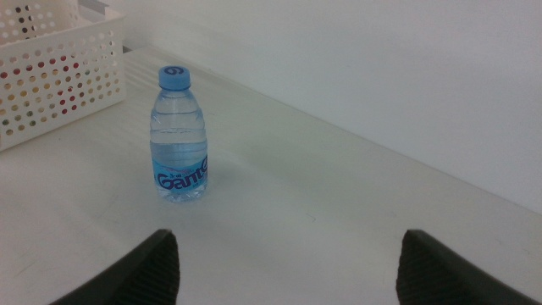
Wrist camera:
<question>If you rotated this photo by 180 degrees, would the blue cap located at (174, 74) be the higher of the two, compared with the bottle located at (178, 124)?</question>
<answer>no</answer>
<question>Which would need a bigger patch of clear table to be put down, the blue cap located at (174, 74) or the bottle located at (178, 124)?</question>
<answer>the bottle</answer>
